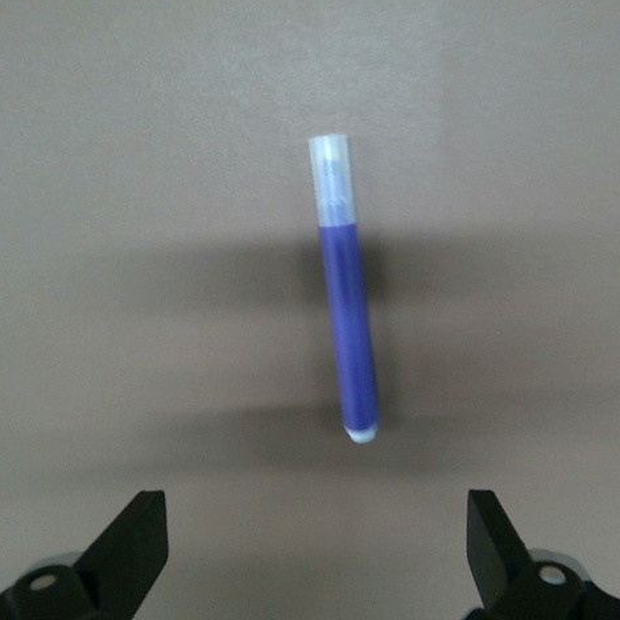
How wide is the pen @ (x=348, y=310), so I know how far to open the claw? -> 0.6 in
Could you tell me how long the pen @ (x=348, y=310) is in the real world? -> 5.3 in
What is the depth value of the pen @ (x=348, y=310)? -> 8.5 in
